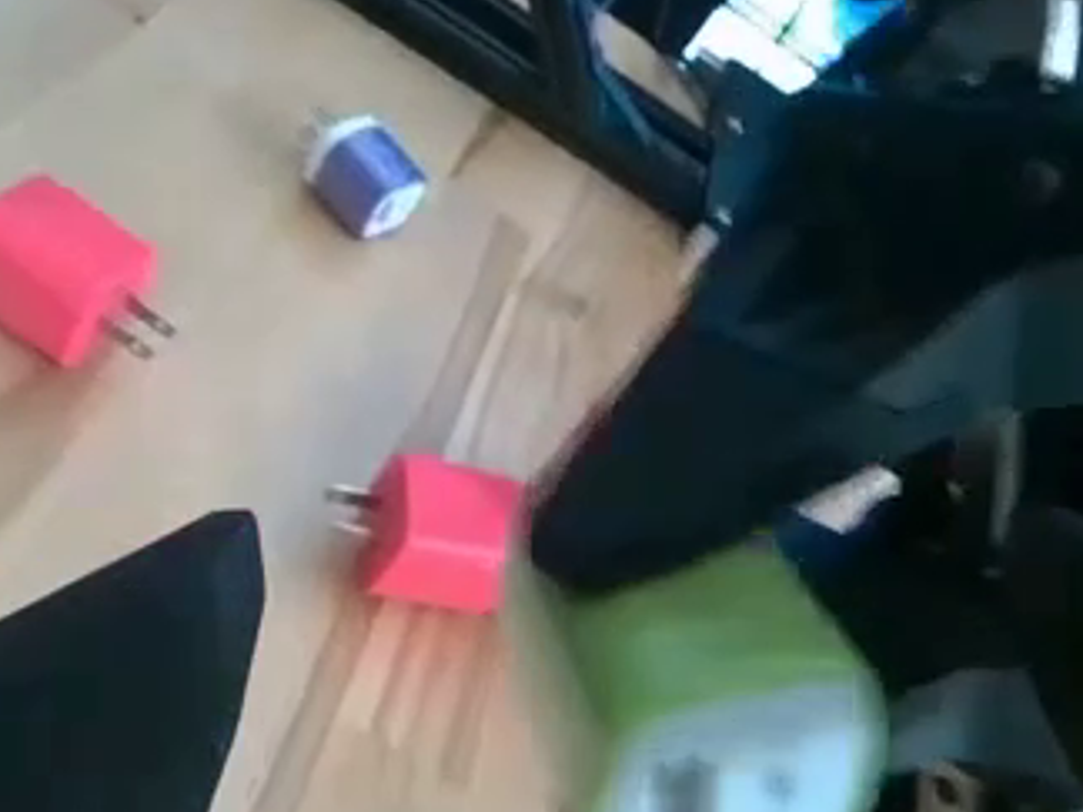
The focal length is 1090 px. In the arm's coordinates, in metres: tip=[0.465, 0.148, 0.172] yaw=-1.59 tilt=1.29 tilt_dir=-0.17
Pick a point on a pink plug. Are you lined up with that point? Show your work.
Pink plug: at (51, 275)
Going straight down, the gripper lands at: (658, 542)
Offset right in the image ~ -0.088 m
Offset up in the image ~ 0.158 m
Image right, in the arm's axes = (cos(yaw), sin(yaw)) = (cos(-1.59), sin(-1.59)) = (-0.019, -1.000)
Image up, in the arm's axes = (-sin(yaw), cos(yaw)) = (1.000, -0.019)
Move = offset right * image right + offset up * image up = -0.088 * (-0.019, -1.000) + 0.158 * (1.000, -0.019) = (0.160, 0.085) m
Target = tip + move = (0.465, 0.148) + (0.160, 0.085) = (0.625, 0.233) m
Length of the move = sqrt(0.160**2 + 0.085**2) = 0.181 m
Lined up (within 0.02 m)? 0.181 >= 0.02, so no
